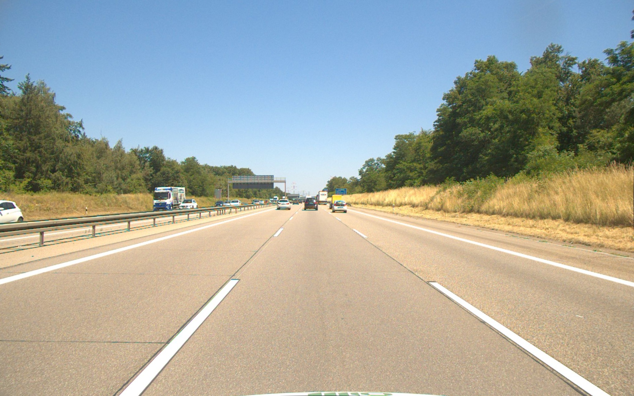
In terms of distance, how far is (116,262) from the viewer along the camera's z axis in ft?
40.3

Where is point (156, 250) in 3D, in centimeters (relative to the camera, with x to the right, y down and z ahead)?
(-474, 152, 1521)

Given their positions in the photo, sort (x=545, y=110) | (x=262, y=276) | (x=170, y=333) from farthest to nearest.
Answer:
1. (x=545, y=110)
2. (x=262, y=276)
3. (x=170, y=333)

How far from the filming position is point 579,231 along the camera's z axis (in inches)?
858

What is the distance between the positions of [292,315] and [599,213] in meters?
19.5

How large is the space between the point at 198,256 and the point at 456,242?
995 cm

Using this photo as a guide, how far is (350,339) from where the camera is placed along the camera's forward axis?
19.2 feet

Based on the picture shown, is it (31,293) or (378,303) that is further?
(31,293)

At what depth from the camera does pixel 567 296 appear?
8704mm

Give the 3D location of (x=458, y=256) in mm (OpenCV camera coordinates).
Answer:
(3741, 1620, 14646)

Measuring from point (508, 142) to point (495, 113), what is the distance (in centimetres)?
435

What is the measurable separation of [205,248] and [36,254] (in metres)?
4.44

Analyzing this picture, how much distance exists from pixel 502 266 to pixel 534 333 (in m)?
6.64

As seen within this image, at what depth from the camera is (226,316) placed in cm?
701

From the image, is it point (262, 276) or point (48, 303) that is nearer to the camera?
point (48, 303)

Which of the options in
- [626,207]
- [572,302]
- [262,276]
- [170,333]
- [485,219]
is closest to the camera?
[170,333]

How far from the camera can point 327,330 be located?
20.5ft

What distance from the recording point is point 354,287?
30.4 ft

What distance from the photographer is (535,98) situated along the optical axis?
66.3 m

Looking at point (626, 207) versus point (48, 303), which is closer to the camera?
point (48, 303)

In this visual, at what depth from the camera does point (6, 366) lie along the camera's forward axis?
188 inches

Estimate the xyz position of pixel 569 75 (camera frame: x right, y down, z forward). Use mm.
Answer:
(36897, -16970, 79667)

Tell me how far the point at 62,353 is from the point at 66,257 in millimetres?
8834
